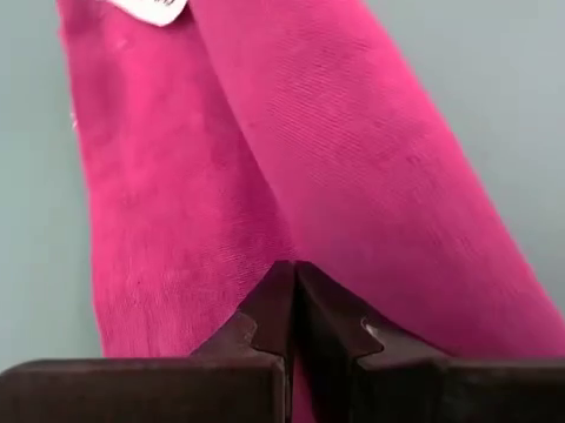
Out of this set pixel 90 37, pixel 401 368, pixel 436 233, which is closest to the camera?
pixel 401 368

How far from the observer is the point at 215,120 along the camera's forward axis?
0.13 meters

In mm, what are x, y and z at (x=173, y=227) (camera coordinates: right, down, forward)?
(-36, 5, 124)

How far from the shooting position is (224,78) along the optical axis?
0.13 metres

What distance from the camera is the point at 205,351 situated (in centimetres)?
6.0

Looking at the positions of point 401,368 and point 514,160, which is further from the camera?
point 514,160

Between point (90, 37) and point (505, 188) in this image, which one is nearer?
point (505, 188)

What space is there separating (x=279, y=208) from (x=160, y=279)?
0.144 ft

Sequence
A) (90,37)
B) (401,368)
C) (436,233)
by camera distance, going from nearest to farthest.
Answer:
(401,368) → (436,233) → (90,37)

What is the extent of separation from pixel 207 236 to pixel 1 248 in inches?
3.12

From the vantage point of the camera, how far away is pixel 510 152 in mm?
114

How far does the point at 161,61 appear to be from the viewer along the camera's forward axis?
14.7cm

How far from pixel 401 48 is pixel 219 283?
102 millimetres

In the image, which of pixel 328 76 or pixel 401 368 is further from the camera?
pixel 328 76

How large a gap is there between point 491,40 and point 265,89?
77 mm

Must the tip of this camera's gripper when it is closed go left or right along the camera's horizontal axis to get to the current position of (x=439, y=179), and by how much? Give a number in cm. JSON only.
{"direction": "right", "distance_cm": 3.8}

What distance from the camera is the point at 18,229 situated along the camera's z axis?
0.438 ft

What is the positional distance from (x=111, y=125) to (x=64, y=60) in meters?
0.05

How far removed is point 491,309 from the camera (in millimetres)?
94

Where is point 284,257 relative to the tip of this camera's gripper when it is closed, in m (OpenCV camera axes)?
(-0.003, -0.006, 0.006)

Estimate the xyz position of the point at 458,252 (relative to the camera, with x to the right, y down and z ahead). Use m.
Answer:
(0.043, 0.010, 0.097)

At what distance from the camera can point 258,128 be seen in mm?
124

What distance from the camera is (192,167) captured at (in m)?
0.13

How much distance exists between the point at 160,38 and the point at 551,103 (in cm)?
13.8

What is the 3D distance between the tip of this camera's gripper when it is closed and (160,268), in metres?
0.04

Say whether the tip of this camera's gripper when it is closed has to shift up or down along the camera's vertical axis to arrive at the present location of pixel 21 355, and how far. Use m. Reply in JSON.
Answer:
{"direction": "down", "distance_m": 0.025}

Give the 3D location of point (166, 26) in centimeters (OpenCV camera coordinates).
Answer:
(-4.7, -7.5, 15.1)
